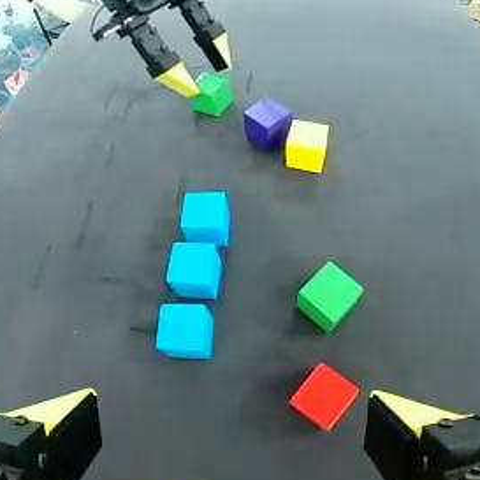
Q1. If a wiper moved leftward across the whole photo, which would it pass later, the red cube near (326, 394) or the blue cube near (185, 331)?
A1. the blue cube

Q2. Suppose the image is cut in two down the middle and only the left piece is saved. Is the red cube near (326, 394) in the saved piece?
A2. no

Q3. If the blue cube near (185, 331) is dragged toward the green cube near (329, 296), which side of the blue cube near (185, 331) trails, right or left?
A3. left

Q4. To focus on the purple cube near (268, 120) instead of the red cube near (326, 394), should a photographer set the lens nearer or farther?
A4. farther

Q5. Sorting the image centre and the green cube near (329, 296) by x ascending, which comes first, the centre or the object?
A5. the centre

